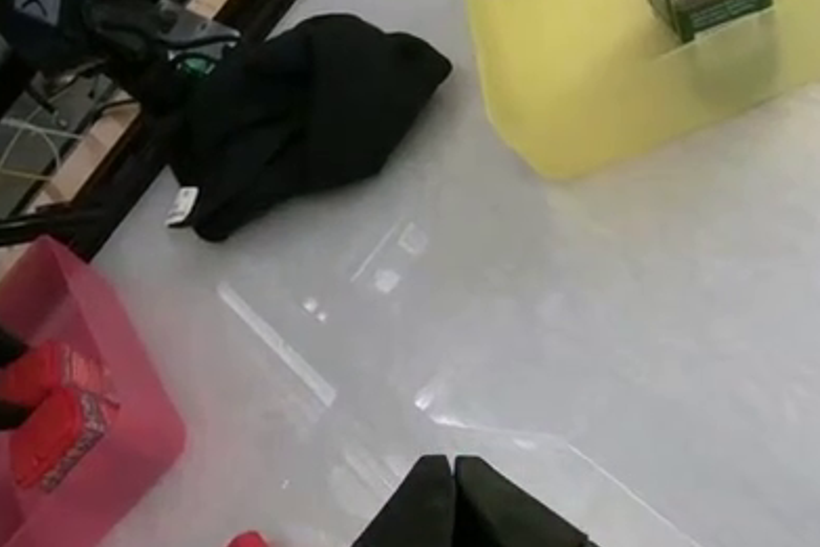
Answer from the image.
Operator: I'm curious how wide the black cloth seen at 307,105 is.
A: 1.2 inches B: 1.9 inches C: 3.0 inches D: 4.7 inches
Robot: D
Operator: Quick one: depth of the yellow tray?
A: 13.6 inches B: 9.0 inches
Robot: A
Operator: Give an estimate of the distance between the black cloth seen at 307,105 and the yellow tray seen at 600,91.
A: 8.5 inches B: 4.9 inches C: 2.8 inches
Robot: A
